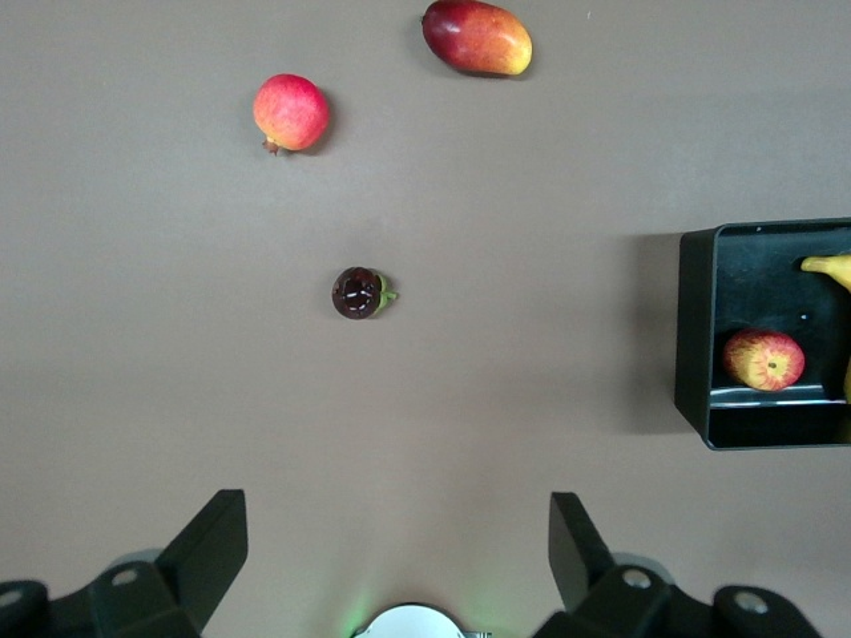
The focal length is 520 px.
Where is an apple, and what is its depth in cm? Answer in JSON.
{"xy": [763, 359], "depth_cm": 56.9}
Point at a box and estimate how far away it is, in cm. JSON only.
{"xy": [742, 279], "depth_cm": 61.7}
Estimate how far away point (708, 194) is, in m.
0.60
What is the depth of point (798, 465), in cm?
65.9
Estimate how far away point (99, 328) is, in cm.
66.9
